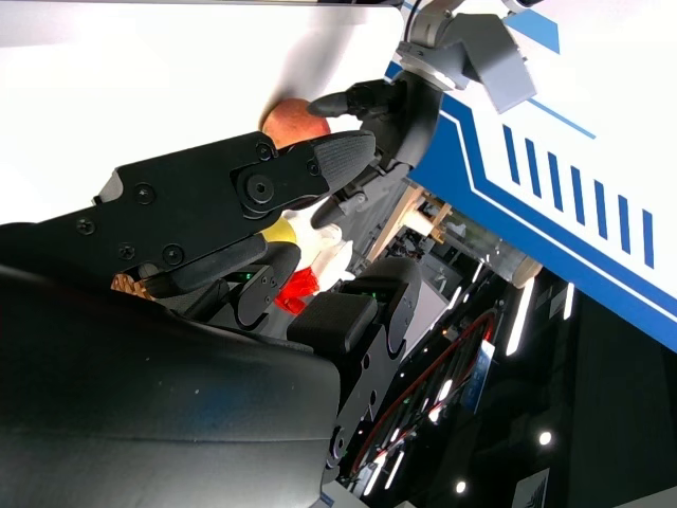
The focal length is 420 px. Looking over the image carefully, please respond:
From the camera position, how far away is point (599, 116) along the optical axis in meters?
0.900

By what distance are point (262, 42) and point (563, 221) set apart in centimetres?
97.7

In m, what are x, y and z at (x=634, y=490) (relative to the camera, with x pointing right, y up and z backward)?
(1.712, -1.366, -2.412)

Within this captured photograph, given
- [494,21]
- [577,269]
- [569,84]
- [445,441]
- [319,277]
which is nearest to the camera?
[494,21]

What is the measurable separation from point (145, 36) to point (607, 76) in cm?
93.5

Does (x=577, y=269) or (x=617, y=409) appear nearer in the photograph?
(x=577, y=269)

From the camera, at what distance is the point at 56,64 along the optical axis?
19.4 cm

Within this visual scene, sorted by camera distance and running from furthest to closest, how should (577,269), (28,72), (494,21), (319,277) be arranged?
(577,269)
(319,277)
(494,21)
(28,72)

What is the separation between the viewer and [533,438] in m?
3.251

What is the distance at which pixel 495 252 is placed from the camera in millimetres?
1453

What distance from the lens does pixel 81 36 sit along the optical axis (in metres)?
0.196

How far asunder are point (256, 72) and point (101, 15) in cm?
15.1

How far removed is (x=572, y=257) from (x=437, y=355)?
412.5 cm

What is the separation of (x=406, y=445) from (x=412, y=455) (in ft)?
0.407

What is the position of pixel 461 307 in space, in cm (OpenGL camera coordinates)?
(146.9, -61.5, -510.1)

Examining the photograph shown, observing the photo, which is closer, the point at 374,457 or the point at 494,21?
the point at 494,21

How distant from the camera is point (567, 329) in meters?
3.779

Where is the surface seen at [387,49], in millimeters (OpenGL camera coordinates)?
(62, 277, -553)

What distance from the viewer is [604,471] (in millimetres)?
2616

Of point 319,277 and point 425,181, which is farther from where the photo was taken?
point 425,181

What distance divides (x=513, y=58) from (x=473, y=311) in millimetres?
5140

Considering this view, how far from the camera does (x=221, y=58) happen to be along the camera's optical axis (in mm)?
292

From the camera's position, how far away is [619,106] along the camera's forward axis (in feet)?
2.846
